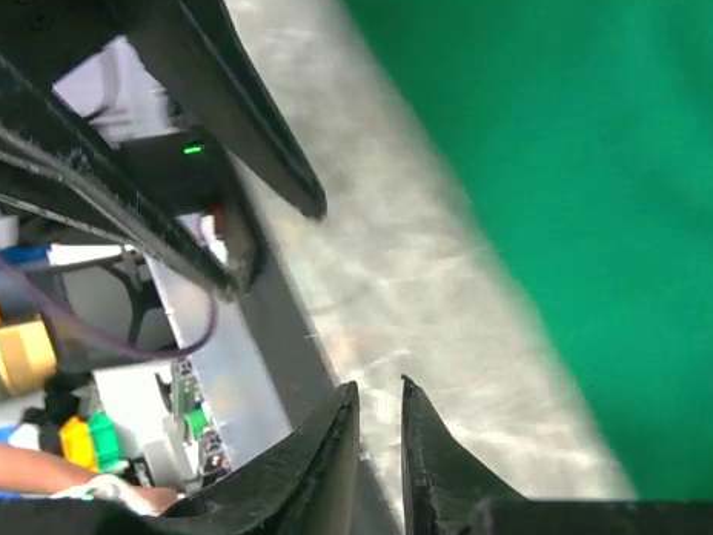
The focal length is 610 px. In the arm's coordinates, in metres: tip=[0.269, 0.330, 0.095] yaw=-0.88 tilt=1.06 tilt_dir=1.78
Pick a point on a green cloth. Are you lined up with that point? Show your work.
Green cloth: at (656, 125)
Spot straight below the gripper: (590, 326)
Offset right in the picture ≈ 0.013 m
Offset up in the picture ≈ 0.060 m
Picture right, in the arm's axes = (cos(yaw), sin(yaw)) = (cos(-0.88), sin(-0.88)) = (0.637, -0.771)
Picture up, in the arm's axes = (-sin(yaw), cos(yaw)) = (0.771, 0.637)
Move = offset right × picture right + offset up × picture up = 0.013 × (0.637, -0.771) + 0.060 × (0.771, 0.637) = (0.055, 0.028) m
New position = tip + move = (0.269, 0.330) + (0.055, 0.028) = (0.324, 0.358) m
Length of the move = √(0.055² + 0.028²) = 0.062 m
Lined up (within 0.02 m)? 0.062 ≥ 0.02, so no
